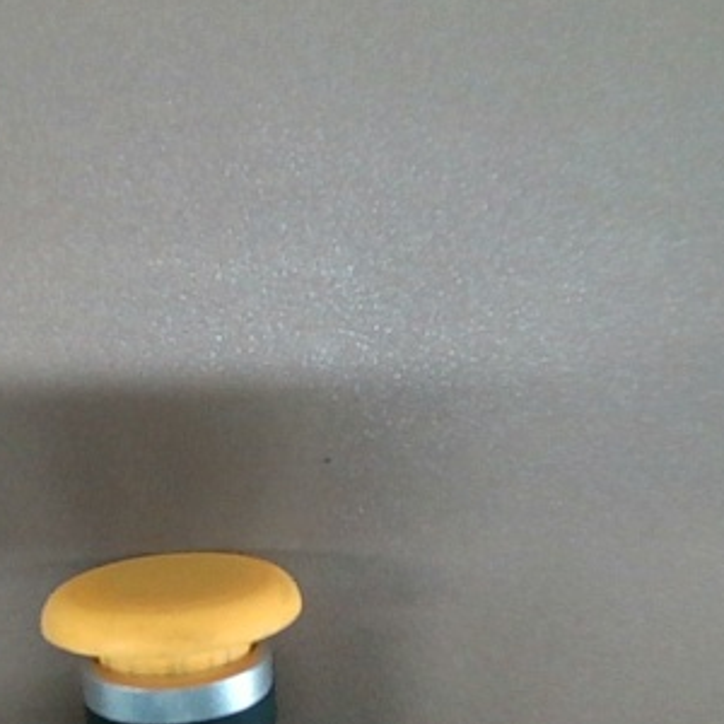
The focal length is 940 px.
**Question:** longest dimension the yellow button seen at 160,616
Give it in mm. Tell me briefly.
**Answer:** 40 millimetres or so.

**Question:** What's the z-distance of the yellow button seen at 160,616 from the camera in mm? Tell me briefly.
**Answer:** Roughly 140 millimetres from the viewpoint.

